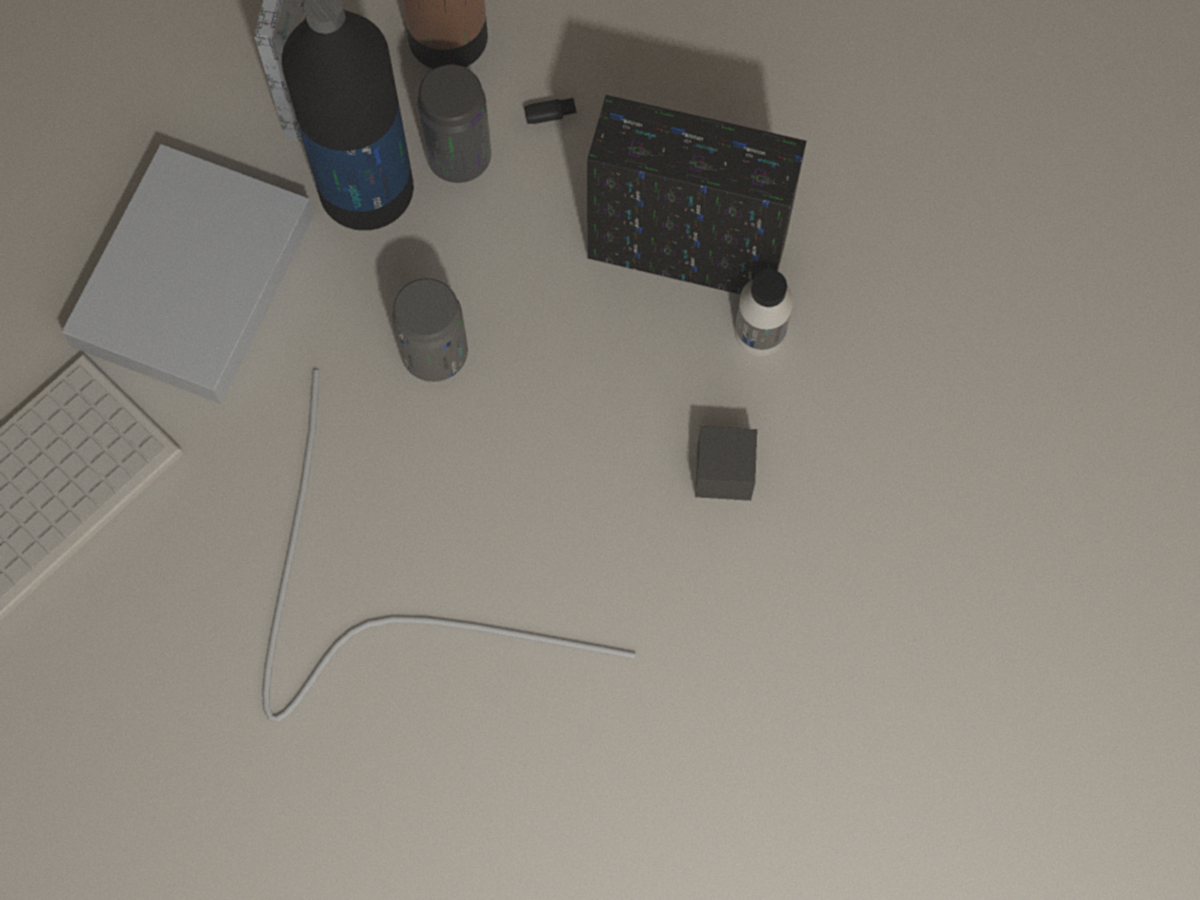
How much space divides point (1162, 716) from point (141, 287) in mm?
958

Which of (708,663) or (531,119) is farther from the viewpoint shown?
(531,119)

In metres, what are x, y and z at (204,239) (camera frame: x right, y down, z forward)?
(-0.354, -0.188, 1.792)

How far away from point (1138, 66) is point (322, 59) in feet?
2.598

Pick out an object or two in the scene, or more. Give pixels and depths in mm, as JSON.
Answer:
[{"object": "bottle", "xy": [349, 115], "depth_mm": 1633}, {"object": "cube", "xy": [726, 463], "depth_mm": 1709}]

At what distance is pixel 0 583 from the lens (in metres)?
1.706

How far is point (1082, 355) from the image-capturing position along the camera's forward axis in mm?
1796

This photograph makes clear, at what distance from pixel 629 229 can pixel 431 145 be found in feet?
0.653

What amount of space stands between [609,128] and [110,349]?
48.3 cm

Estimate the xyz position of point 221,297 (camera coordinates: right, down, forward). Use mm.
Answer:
(-335, -135, 1774)

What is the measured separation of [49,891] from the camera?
5.373 feet

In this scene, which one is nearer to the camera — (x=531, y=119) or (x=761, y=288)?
(x=761, y=288)

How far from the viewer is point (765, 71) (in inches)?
74.41

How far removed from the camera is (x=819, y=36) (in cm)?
190.3

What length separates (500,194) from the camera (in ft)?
6.059

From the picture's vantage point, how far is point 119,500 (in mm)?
1734

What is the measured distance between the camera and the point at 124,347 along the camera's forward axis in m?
1.758
